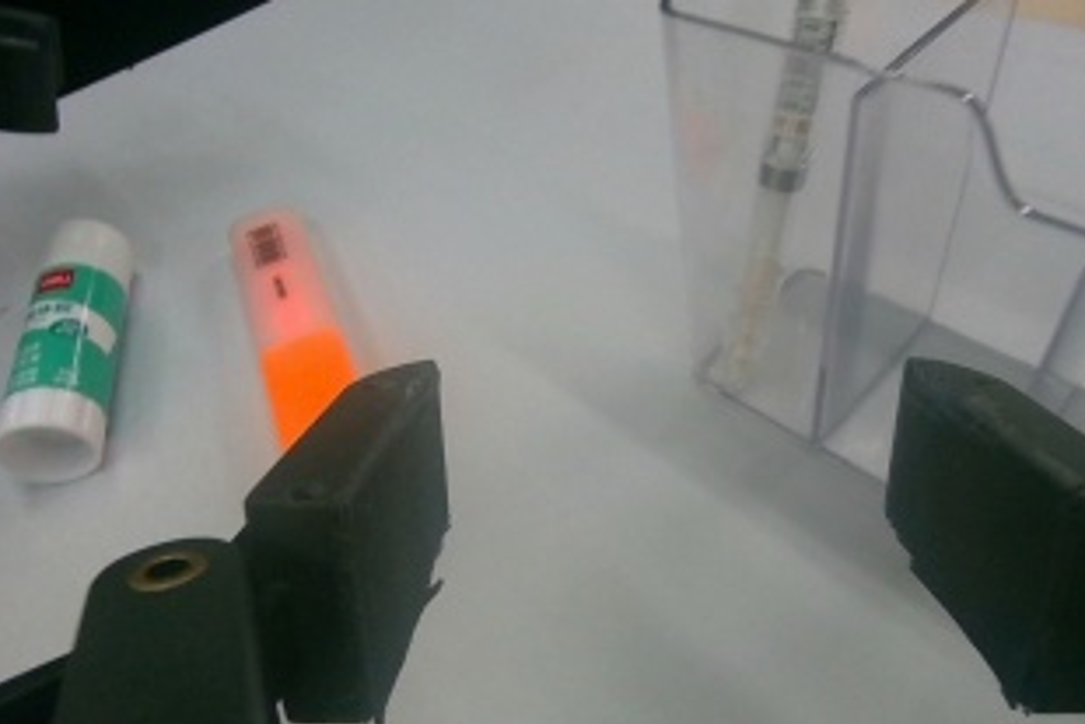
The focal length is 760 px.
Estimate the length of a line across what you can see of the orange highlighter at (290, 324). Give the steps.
Actual size ≈ 2.5 cm
Endpoints: (252, 334), (330, 314)
Size in the image = √((330 - 252)² + (334 - 314)²) = 81 px
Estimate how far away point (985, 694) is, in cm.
15.3
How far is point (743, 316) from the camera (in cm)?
17.9
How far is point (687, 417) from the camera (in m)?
0.206
